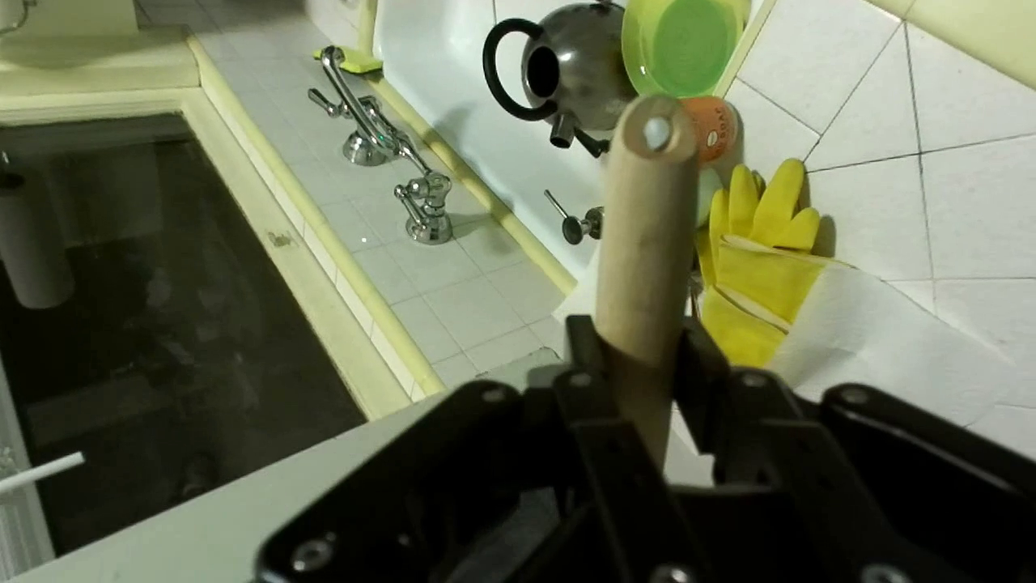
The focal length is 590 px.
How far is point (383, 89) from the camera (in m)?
1.116
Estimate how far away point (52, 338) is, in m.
1.133
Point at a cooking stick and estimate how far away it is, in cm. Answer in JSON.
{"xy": [652, 175], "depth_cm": 13.3}
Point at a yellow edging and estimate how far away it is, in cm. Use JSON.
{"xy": [386, 321], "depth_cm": 77.4}
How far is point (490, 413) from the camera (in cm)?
11.3
